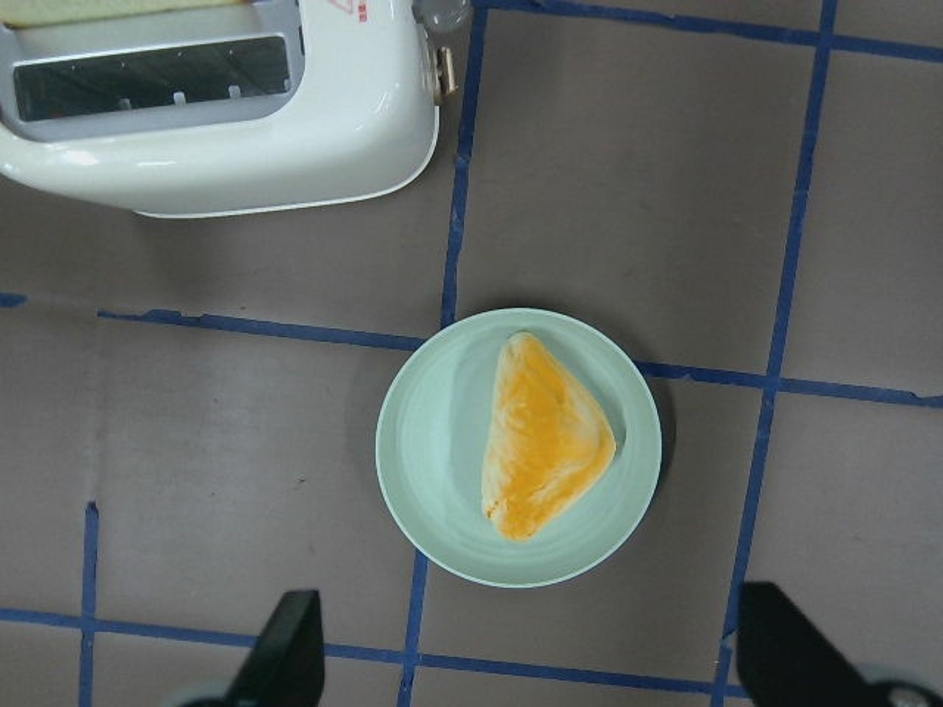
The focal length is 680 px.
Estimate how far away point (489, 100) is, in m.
0.471
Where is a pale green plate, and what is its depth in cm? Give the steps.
Position in the image: (436, 405)
Edges: (376, 448), (660, 448)
Apparent size = 660 − 376 = 284 px
True size ≈ 20.1 cm
Distance = focal length × true size / apparent size = 680 × 20.1 / 284 = 48.1 cm
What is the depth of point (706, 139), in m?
0.474
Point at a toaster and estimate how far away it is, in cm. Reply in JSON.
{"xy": [263, 103], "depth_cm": 31.8}
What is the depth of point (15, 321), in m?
0.486
